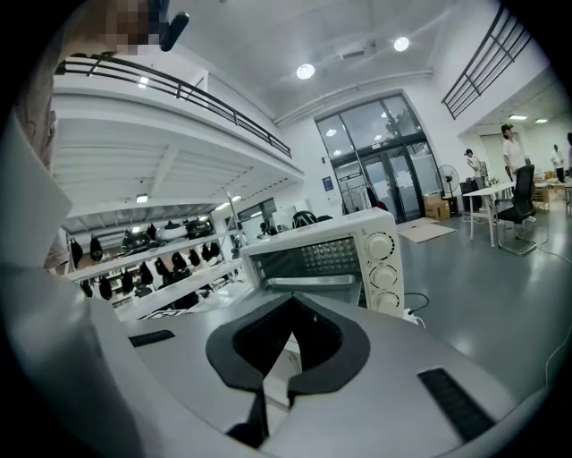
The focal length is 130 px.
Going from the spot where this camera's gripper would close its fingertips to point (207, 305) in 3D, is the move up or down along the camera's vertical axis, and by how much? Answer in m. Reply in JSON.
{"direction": "down", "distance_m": 0.848}

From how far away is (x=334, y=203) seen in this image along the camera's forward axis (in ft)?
13.332

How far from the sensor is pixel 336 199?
13.202 feet

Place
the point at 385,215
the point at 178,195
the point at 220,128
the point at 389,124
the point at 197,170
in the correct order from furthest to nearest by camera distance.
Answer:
the point at 389,124 > the point at 178,195 > the point at 197,170 > the point at 220,128 > the point at 385,215

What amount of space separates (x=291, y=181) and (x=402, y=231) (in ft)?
12.215

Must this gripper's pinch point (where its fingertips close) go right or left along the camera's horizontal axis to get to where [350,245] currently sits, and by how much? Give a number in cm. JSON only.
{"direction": "right", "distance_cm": 22.0}

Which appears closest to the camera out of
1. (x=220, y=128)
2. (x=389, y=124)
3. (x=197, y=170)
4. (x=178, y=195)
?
(x=220, y=128)

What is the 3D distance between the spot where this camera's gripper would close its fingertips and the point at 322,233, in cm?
18.3

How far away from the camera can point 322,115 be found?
387.7 centimetres

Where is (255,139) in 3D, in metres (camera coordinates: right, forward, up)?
(-0.705, 2.172, 1.637)

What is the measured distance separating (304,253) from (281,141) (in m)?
4.849

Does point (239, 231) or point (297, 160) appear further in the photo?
point (297, 160)

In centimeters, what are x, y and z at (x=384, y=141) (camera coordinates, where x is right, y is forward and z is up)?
(283.7, 330.7, 272.3)

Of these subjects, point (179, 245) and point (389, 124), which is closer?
point (179, 245)

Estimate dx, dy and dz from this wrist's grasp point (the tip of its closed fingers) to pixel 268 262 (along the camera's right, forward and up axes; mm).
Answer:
(-82, 361, -66)

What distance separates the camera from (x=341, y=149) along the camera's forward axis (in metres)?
3.904

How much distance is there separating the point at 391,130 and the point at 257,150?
419.9 centimetres

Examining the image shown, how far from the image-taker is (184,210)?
1.369 m

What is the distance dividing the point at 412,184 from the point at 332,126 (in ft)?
10.475

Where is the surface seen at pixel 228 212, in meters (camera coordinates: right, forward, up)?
(-2.603, 5.068, 0.666)

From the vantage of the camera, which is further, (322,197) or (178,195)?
(322,197)

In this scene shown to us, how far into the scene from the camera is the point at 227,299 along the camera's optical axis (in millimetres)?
1418

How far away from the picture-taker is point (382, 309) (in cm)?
22.5

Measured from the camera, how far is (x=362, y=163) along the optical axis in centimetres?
372.3

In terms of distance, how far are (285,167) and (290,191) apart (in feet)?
4.496

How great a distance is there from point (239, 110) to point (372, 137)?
3.942m

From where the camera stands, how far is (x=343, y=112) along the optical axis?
11.972ft
